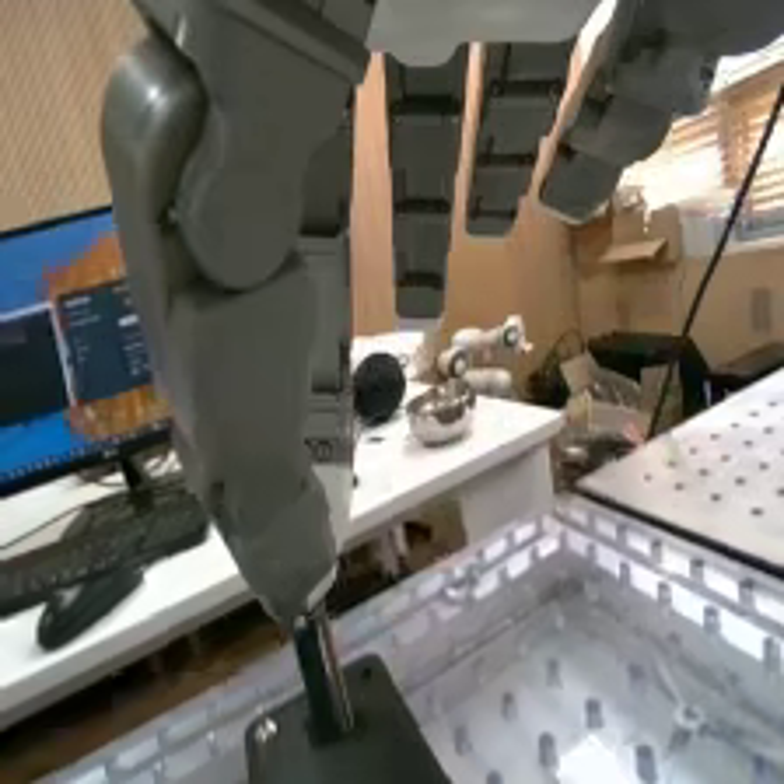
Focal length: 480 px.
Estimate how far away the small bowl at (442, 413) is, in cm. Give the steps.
True span ≈ 10.8 cm
Edges: (410, 427), (475, 401)
Apparent span = √((475 − 410)² + (427 − 401)²) = 70 px
Depth = focal length × true span / apparent span = 480 × 10.8 / 70 = 74.1 cm
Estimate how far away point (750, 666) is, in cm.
19.8
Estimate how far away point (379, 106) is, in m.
2.71
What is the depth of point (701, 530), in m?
0.28
